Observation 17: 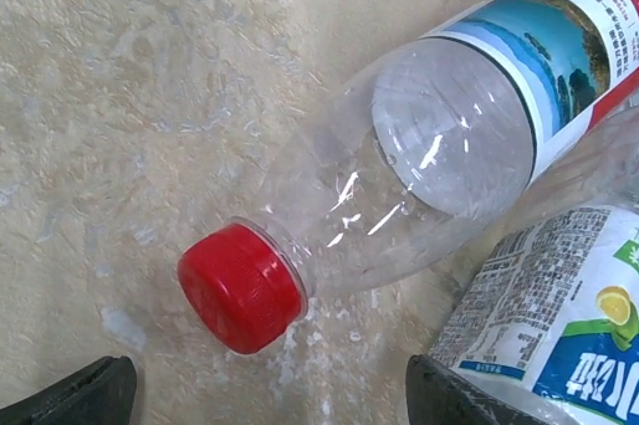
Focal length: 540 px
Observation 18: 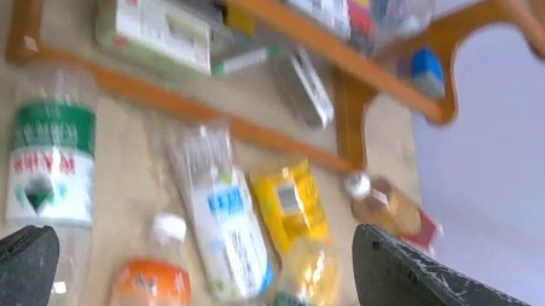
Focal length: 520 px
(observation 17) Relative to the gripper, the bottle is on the right.
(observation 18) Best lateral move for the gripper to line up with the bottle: left.
